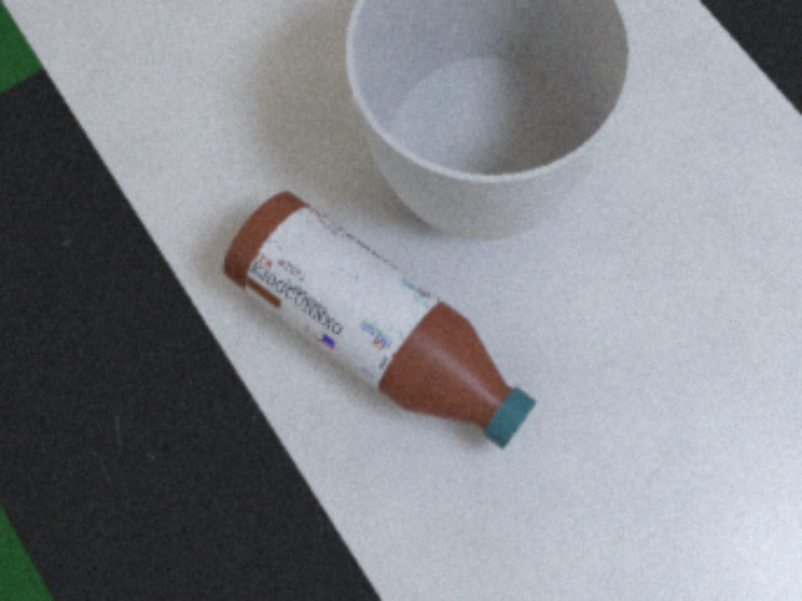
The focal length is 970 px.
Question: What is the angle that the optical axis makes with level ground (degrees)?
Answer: 75

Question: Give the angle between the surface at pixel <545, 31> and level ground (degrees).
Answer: 84

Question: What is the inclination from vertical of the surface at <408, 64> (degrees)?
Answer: 9

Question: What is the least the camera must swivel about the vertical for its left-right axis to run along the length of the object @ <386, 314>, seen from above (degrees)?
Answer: 37

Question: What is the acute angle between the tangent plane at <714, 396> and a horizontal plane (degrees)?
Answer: 0

